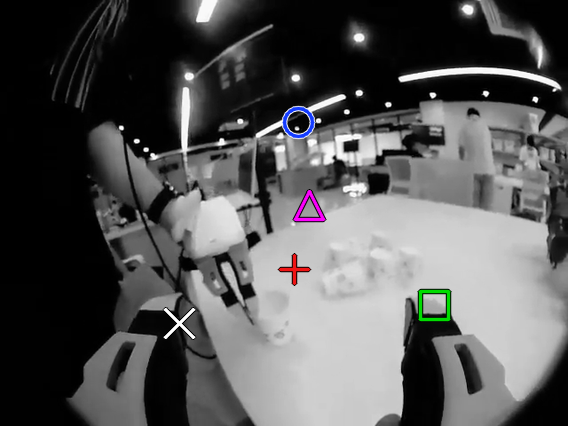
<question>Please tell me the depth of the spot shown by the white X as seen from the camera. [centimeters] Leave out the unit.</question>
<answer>8</answer>
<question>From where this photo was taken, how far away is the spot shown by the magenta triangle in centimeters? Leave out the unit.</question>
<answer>433</answer>
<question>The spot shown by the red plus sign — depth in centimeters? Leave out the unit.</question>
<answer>50</answer>
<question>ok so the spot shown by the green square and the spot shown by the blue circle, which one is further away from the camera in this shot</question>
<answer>spot shown by the blue circle</answer>
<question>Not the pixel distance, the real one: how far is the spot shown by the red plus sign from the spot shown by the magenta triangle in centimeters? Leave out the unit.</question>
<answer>387</answer>
